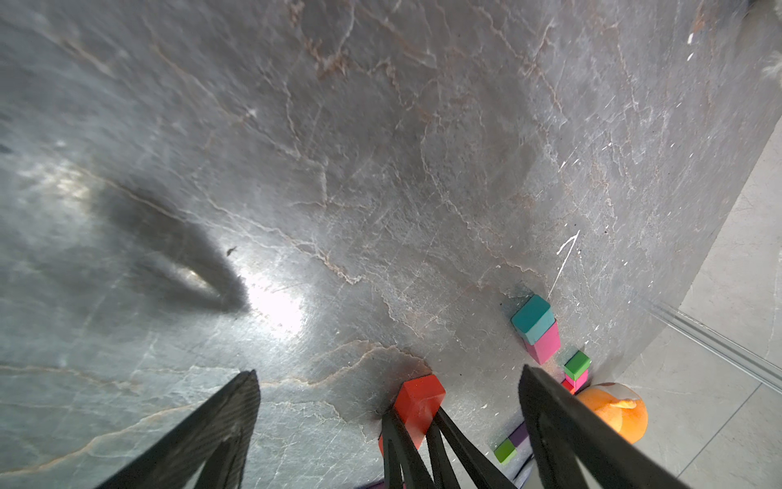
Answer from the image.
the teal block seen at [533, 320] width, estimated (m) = 0.031
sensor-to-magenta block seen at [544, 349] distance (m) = 0.248
